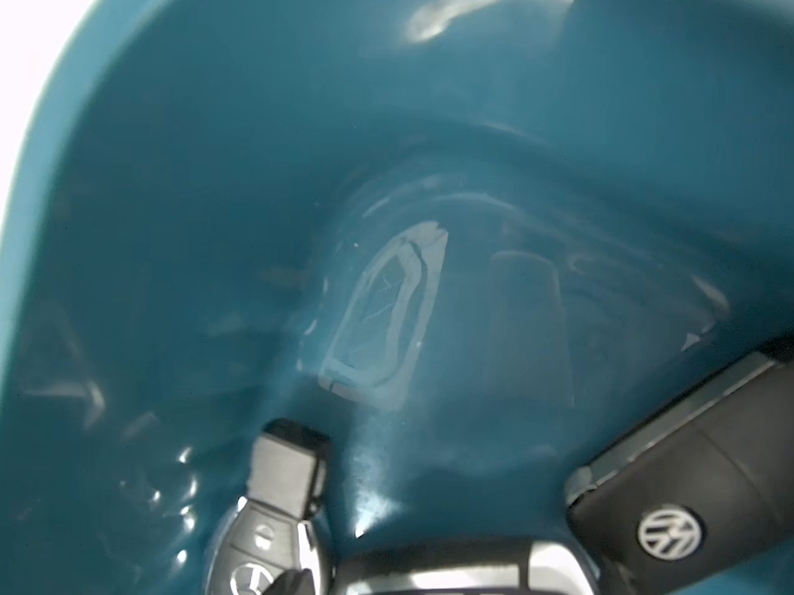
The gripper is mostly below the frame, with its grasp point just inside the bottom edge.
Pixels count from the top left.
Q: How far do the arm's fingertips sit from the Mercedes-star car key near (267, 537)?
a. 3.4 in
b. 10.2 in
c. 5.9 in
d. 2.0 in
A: d.
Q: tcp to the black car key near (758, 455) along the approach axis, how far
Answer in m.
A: 0.005 m
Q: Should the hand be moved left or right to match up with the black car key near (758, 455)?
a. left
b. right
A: b.
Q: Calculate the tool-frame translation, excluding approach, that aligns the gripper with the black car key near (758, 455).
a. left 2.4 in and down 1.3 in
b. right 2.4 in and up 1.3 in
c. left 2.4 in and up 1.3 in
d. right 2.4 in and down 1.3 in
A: b.
